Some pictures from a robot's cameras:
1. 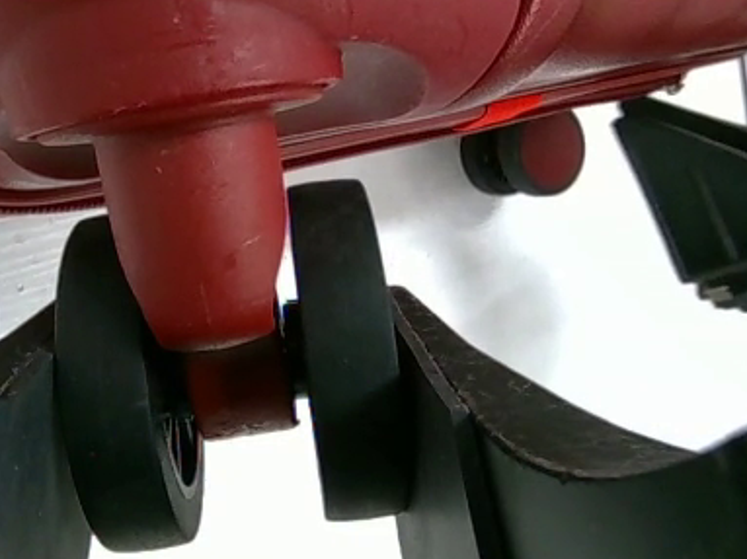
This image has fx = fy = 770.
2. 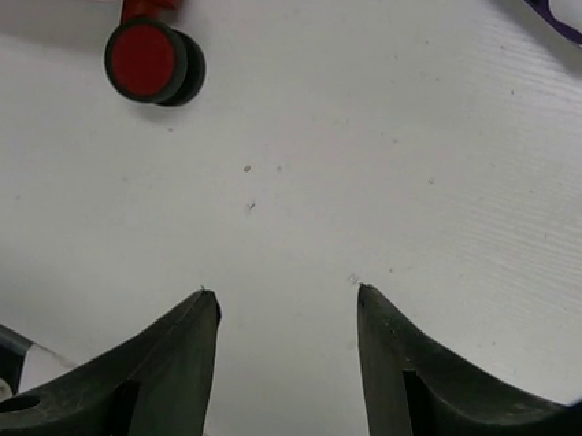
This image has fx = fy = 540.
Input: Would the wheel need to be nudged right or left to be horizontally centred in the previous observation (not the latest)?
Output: right
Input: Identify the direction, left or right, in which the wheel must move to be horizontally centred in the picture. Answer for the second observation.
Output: right
